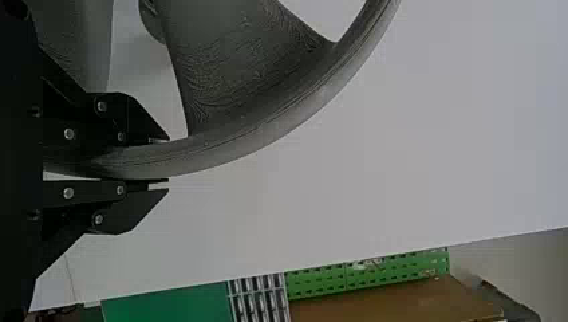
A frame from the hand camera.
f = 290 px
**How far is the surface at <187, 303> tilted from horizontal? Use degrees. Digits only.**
90

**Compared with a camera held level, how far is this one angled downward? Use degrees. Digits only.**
82

